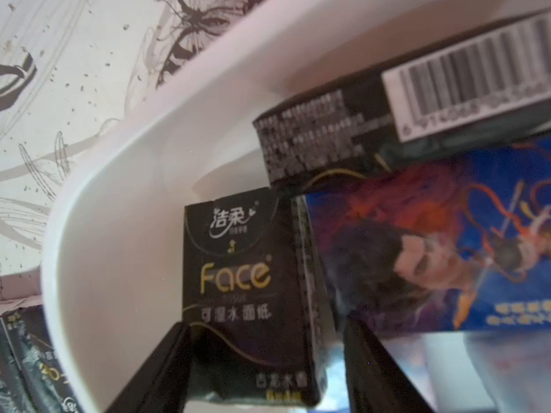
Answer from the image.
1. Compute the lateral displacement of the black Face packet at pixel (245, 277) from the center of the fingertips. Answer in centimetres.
left 0.8 cm
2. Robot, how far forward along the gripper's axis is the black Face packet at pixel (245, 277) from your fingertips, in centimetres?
0.7 cm
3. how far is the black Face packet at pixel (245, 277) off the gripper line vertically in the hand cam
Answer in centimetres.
up 1.8 cm
